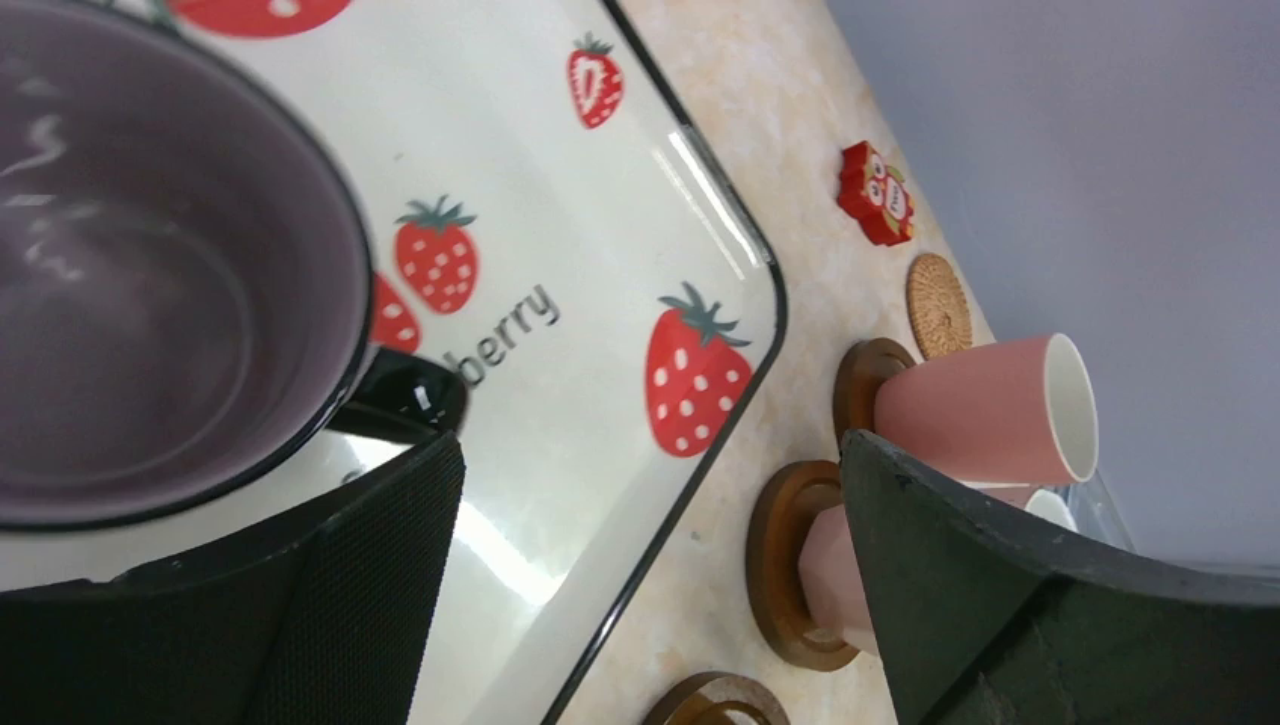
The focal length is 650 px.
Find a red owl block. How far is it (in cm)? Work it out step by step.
Pixel: (873, 200)
Opposite edges: (844, 160), (910, 234)
Span in pixels = √((910 − 844)² + (234 − 160)²) = 99 px
Physical span ≈ 7.3 cm
Depth = focal length × physical span ÷ span in pixels = 650 × 7.3 ÷ 99 = 47.9 cm
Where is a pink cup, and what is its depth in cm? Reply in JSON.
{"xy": [989, 411], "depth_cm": 34.9}
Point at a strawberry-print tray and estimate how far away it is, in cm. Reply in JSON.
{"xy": [580, 280], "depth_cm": 28.1}
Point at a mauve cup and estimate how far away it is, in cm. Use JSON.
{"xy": [189, 355], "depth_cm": 18.2}
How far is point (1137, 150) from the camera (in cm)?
49.1
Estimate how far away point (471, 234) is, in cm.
24.9
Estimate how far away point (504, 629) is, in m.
0.232
